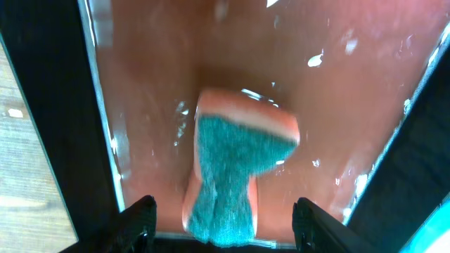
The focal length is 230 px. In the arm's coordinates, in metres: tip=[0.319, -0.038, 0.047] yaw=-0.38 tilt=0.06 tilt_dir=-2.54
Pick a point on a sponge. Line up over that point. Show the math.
Sponge: pixel (247, 135)
Spot straight below the gripper: (226, 167)
Offset right in the picture ≈ 0.010 m
Offset up in the picture ≈ 0.019 m
Picture right, in the arm's axes = (cos(yaw), sin(yaw)) = (cos(-0.38), sin(-0.38)) = (0.929, -0.371)
Picture up, in the arm's axes = (-sin(yaw), cos(yaw)) = (0.371, 0.929)
Move = offset right * picture right + offset up * picture up = 0.010 * (0.929, -0.371) + 0.019 * (0.371, 0.929) = (0.016, 0.014) m
New position = tip + move = (0.319, -0.038) + (0.016, 0.014) = (0.335, -0.024) m
Distance to move = sqrt(0.016^2 + 0.014^2) = 0.021 m
Lined up to begin with (within 0.02 m)? 0.021 >= 0.02, so no
